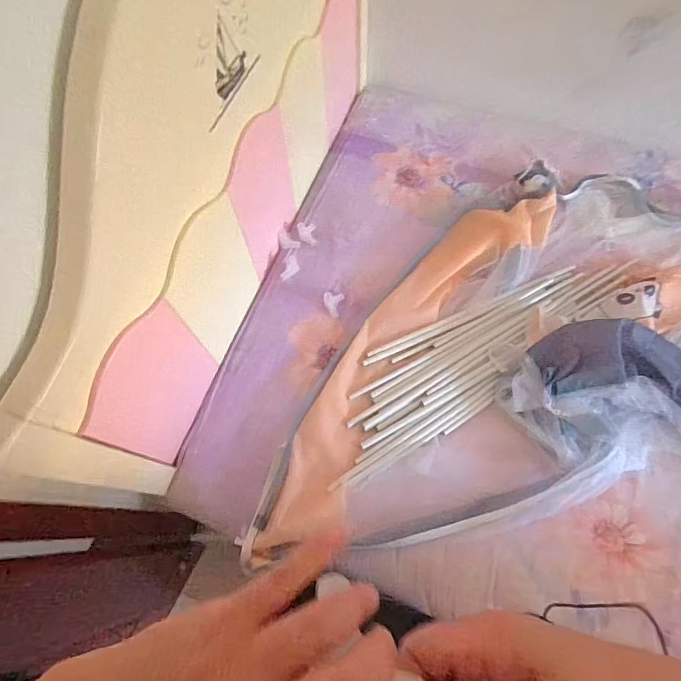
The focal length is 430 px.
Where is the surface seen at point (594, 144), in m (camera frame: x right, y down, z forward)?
(0.771, -0.594, 1.307)

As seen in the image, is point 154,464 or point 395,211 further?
point 395,211

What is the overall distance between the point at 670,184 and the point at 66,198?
58.81 inches

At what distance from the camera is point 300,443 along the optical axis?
3.010ft

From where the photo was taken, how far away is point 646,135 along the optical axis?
123.8 centimetres

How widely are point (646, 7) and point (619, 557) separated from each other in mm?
1326

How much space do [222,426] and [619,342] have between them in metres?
0.87

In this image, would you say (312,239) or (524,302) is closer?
(524,302)

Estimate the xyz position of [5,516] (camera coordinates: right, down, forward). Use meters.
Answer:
(-0.528, 0.277, 0.663)

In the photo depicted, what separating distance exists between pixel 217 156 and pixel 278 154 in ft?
0.88

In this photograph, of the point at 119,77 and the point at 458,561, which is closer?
the point at 119,77

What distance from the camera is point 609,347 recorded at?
896 millimetres

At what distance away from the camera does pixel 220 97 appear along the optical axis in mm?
726

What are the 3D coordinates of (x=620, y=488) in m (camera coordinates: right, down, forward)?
(0.581, 0.308, 0.889)

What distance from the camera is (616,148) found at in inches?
50.40

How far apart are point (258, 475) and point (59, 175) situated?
639mm

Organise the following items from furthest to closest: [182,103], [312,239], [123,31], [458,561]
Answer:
[312,239] → [458,561] → [182,103] → [123,31]

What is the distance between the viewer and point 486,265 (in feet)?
3.56

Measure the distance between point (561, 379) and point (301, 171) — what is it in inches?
32.65

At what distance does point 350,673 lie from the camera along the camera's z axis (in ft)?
0.54

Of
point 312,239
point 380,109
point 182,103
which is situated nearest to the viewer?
point 182,103

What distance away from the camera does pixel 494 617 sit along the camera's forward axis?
0.647ft

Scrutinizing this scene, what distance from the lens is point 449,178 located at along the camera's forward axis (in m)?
1.25
